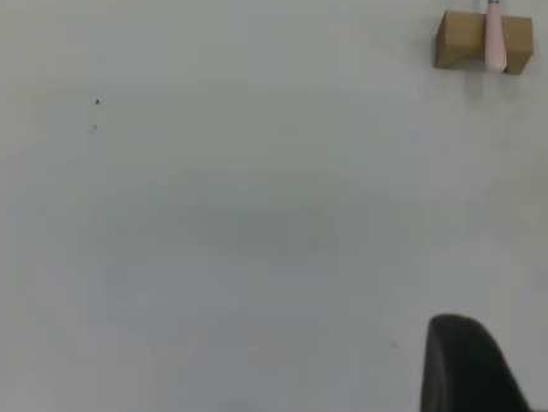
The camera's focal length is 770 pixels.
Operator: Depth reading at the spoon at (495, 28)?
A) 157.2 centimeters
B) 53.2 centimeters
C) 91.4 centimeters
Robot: B
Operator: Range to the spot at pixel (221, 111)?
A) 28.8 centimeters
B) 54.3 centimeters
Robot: B
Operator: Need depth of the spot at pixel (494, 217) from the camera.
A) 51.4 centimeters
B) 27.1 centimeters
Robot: A
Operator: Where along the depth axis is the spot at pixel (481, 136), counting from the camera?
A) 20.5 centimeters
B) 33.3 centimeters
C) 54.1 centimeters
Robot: C
